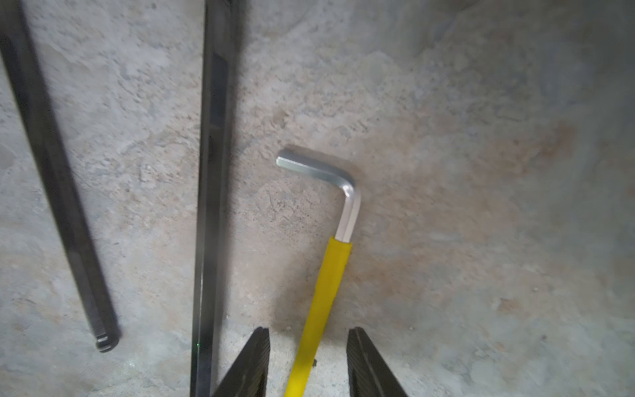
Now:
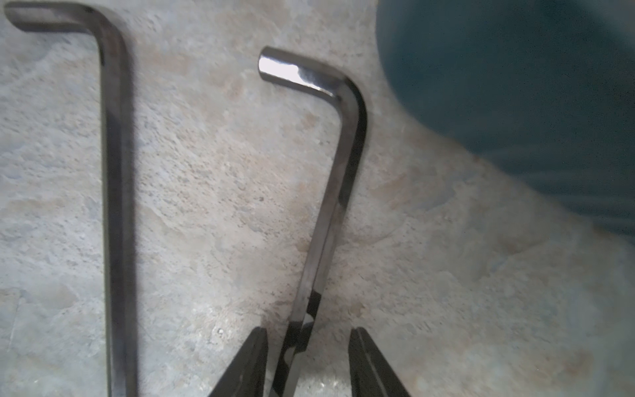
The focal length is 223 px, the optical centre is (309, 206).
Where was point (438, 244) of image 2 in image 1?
[368, 26]
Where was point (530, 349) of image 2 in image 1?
[493, 138]
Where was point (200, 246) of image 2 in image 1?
[109, 82]
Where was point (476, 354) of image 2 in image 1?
[426, 154]
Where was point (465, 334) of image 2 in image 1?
[411, 133]
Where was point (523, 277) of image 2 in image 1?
[480, 46]
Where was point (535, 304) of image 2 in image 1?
[497, 81]
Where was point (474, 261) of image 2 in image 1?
[415, 39]
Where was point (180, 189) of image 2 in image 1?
[70, 17]
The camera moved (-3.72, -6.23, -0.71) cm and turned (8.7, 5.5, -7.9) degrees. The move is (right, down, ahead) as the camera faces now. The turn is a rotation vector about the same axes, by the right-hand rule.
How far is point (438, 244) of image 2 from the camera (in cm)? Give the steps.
Match in image 1: (368, 26)
Lens distortion: small, but non-square pixels can throw off triangulation
Depth by eye ≈ 10.0 cm
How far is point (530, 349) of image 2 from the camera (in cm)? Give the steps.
Match in image 1: (493, 138)
Lens distortion: small, but non-square pixels can throw off triangulation
Depth by eye ≈ 10.2 cm
